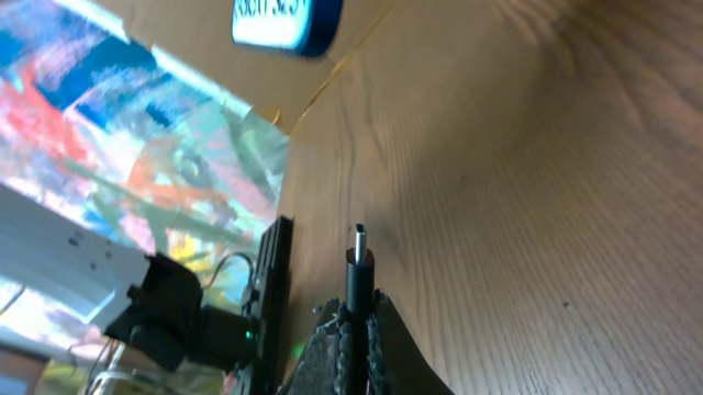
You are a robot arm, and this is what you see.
Does pixel 52,161 or pixel 584,23 sit farther from the camera? Answer: pixel 52,161
How far does the camera sit from pixel 428,283? Answer: about 270 mm
Find which of pixel 599,77 and pixel 178,60 lies farther from the camera. Answer: pixel 178,60
Say the depth of pixel 631,179. Answer: about 188 mm
quick q: pixel 679,199 under 90 mm from the cam? True or false? Answer: false
Compute the norm of the vector from pixel 679,199 to pixel 428,283. Answer: about 155 mm
Measure pixel 599,77 to pixel 584,23, straight line. Answer: about 63 mm
Please compute the straight-line distance between pixel 52,161 and pixel 178,60. Answer: about 494 mm
